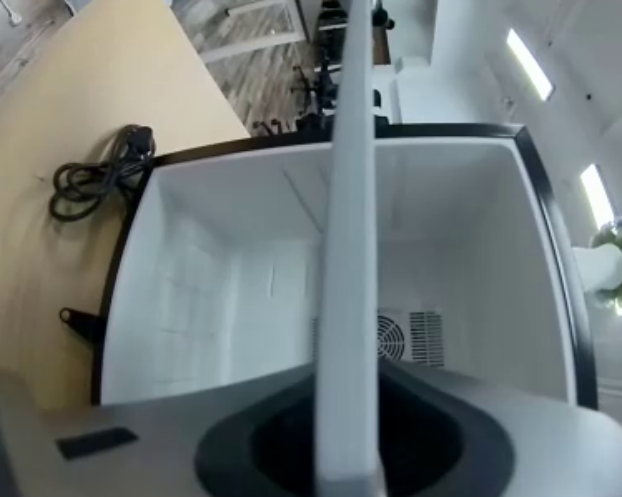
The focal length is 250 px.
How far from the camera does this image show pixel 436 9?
7.772 ft

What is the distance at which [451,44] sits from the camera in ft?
9.254

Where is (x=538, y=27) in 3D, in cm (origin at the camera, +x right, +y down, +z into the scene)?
(272.0, -284.6, 165.9)

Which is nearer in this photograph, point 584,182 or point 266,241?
point 266,241

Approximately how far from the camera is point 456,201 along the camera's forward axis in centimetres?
27.2

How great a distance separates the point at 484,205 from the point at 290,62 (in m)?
3.474

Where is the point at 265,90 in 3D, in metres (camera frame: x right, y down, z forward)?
(-0.501, -1.524, 2.233)

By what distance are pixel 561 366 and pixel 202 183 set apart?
39.2 cm

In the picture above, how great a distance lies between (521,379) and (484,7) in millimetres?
4625

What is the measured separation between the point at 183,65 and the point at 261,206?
0.336m

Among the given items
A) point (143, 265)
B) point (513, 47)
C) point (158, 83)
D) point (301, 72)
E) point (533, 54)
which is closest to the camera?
point (143, 265)

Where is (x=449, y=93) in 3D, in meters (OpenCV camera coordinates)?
(2.185, -2.562, 3.260)

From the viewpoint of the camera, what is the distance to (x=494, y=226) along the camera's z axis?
0.227m

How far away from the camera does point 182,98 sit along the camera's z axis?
39.9cm

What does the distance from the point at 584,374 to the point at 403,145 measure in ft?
0.817

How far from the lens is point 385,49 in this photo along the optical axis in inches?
138.29

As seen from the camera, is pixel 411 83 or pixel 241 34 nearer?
pixel 241 34

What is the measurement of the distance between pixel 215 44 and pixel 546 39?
12.125 feet

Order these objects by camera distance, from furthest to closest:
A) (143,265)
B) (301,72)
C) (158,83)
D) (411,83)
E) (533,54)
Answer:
(411,83) → (301,72) → (533,54) → (158,83) → (143,265)

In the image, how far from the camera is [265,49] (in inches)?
82.59

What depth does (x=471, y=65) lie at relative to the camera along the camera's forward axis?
305.3cm

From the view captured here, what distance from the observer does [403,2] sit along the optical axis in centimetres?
274.7
